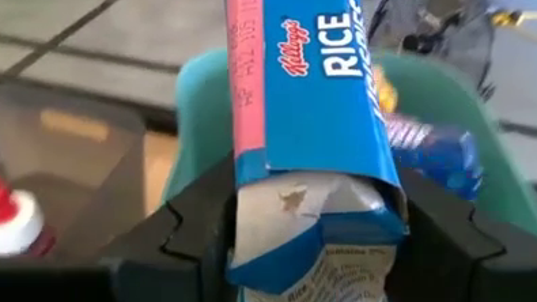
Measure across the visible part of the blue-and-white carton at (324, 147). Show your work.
True span ≈ 2.7 cm
Edges: (235, 148), (389, 147)
Span in the image = sqrt((389 - 235)^2 + (148 - 147)^2) = 154 px
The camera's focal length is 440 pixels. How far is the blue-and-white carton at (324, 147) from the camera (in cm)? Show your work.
Distance = focal length * true span / span in the image = 440 * 2.7 / 154 = 7.7 cm
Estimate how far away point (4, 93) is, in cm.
32.5
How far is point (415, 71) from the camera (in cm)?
29.1
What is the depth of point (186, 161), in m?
0.289
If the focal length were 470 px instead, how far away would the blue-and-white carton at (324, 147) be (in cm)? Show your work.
Distance = focal length * true span / span in the image = 470 * 2.7 / 154 = 8.2 cm
